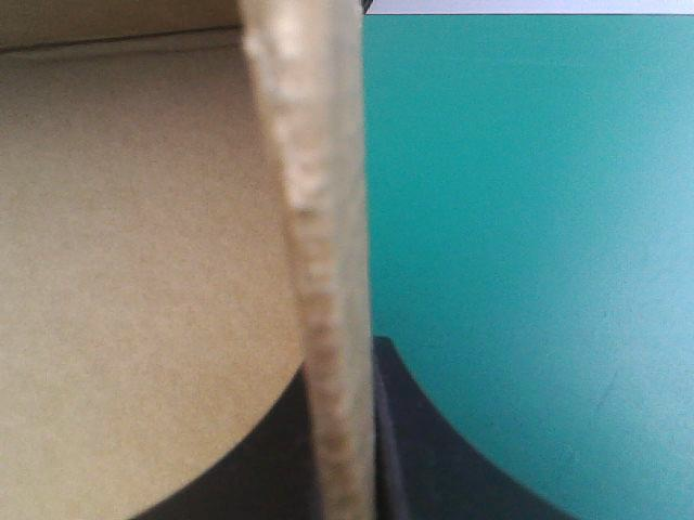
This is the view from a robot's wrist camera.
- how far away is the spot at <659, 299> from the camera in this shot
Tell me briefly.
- 0.340 metres or so.
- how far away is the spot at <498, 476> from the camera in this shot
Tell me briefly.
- 0.070 metres or so.
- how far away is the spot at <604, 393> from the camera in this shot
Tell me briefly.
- 0.334 metres or so.
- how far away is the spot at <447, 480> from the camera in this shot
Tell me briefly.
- 0.068 metres or so.
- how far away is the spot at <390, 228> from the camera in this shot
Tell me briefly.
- 0.462 metres or so.
